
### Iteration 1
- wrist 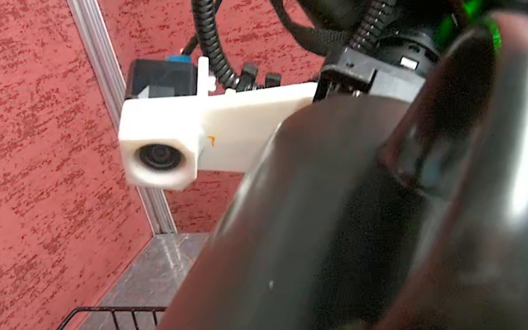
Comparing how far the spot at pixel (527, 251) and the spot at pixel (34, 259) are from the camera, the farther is the spot at pixel (34, 259).

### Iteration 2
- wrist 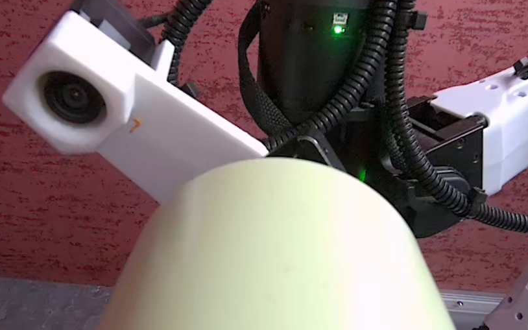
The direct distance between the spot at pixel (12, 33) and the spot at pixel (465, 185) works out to 63 centimeters.

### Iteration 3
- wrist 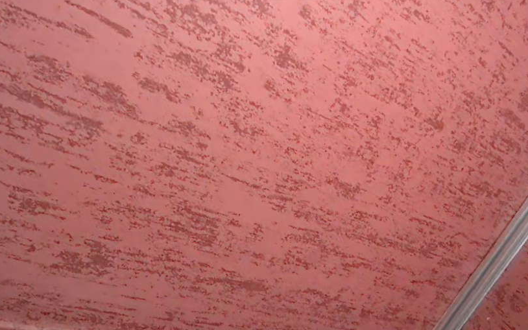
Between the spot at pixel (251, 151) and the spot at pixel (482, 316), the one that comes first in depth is the spot at pixel (251, 151).
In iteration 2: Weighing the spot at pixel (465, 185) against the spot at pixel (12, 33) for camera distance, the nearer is the spot at pixel (465, 185).
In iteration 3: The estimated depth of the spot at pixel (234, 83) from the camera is 53 centimeters.
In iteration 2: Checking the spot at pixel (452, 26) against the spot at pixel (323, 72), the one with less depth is the spot at pixel (323, 72).
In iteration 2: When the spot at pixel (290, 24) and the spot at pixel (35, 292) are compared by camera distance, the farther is the spot at pixel (35, 292).
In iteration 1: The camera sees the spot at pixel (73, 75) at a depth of 74 centimeters.
